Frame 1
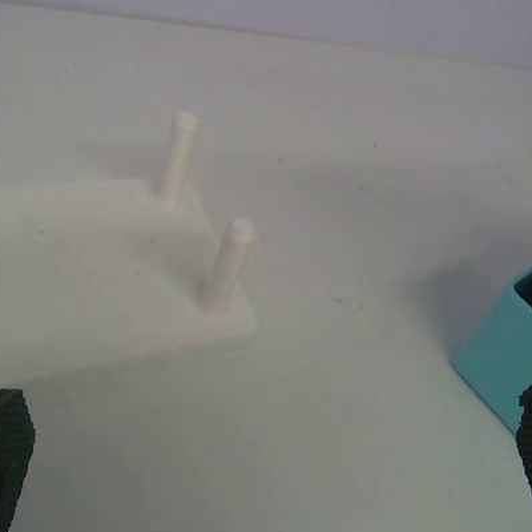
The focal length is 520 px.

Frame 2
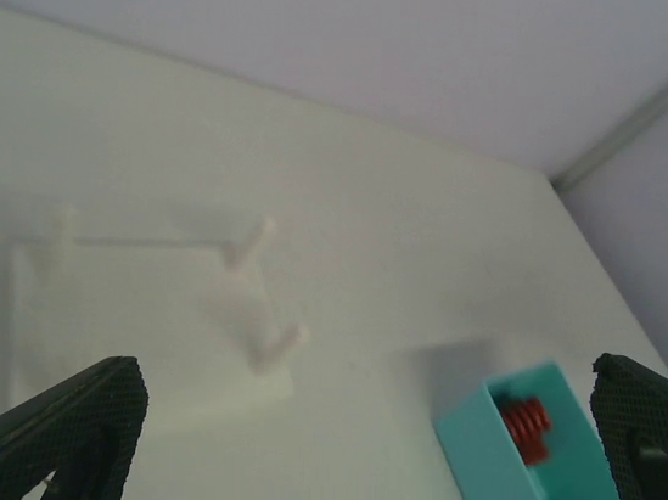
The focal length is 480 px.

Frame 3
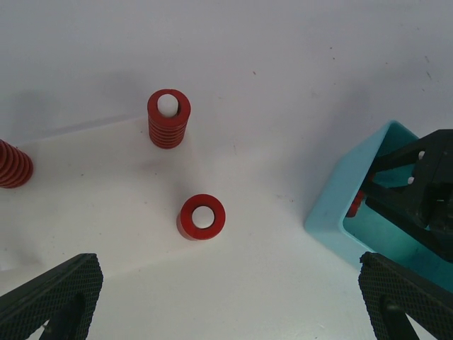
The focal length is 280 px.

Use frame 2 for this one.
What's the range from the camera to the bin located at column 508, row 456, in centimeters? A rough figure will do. ~32 cm
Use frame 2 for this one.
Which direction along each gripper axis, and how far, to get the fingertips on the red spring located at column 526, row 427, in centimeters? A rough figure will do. Right 14 cm, then down 25 cm, then forward 21 cm
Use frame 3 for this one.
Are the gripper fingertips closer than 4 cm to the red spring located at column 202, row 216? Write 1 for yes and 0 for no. 0
